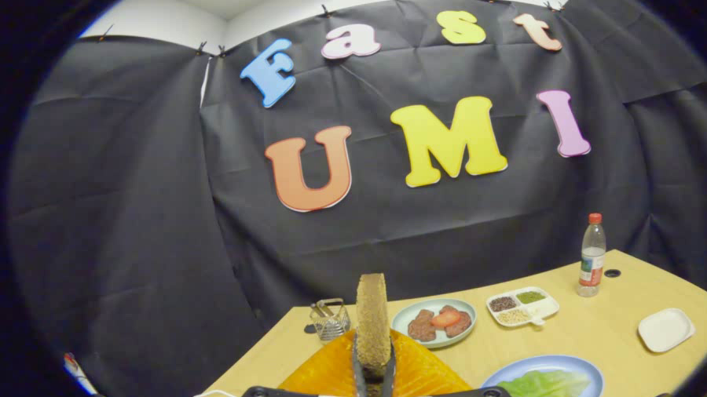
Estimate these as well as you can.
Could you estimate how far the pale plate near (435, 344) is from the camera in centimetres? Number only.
39.5

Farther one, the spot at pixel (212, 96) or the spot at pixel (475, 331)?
spot at pixel (212, 96)

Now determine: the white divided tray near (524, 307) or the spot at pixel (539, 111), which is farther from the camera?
spot at pixel (539, 111)

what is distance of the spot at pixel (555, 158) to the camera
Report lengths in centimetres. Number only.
69.6

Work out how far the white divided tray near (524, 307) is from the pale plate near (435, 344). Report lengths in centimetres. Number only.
24.4

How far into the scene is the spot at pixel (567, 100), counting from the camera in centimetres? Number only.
65.5

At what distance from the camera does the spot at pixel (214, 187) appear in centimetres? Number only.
86.0

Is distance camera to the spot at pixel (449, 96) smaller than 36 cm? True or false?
False.

